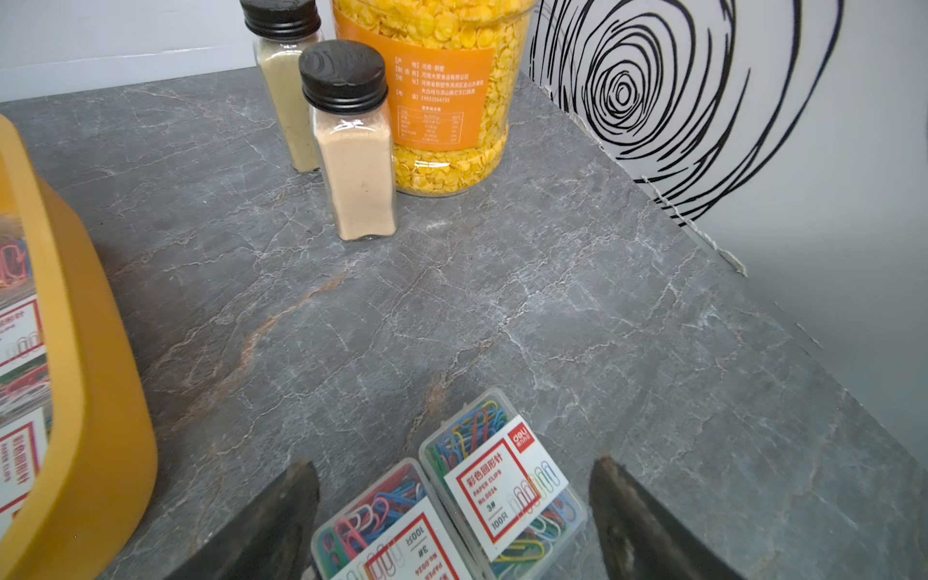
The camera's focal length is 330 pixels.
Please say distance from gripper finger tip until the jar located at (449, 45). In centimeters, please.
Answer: about 19.4 centimeters
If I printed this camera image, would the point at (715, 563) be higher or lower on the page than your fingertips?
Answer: lower
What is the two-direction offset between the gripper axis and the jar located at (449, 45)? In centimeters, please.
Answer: 0.4 centimeters left, then 12.0 centimeters up
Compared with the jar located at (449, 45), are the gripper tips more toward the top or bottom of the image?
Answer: bottom
